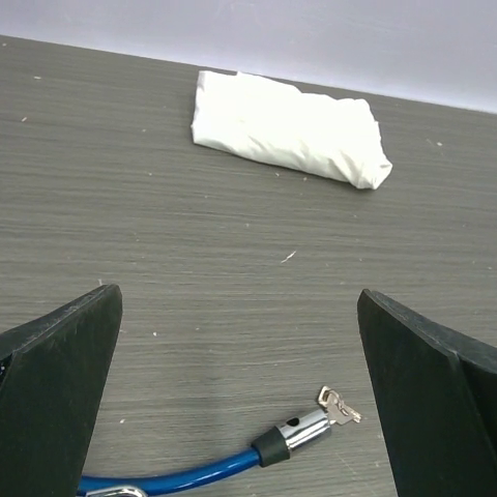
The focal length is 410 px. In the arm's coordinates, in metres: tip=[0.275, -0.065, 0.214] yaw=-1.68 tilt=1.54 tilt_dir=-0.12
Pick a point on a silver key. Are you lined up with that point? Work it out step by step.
Silver key: at (340, 413)
Where the gripper would land if it went straight down: (179, 430)
Gap right in the picture ≈ 0.132 m
Gap up in the picture ≈ 0.019 m
Picture right, in the arm's axes = (cos(yaw), sin(yaw)) = (cos(-1.68), sin(-1.68)) = (-0.109, -0.994)
Picture up, in the arm's axes = (-sin(yaw), cos(yaw)) = (0.994, -0.109)
Move = gap right * picture right + gap up * picture up = 0.132 * (-0.109, -0.994) + 0.019 * (0.994, -0.109) = (0.004, -0.133) m
Goal = tip + move = (0.275, -0.065) + (0.004, -0.133) = (0.279, -0.198) m
Distance to move = sqrt(0.004^2 + (-0.133)^2) = 0.133 m
Lined up (within 0.02 m)? 0.133 >= 0.02, so no
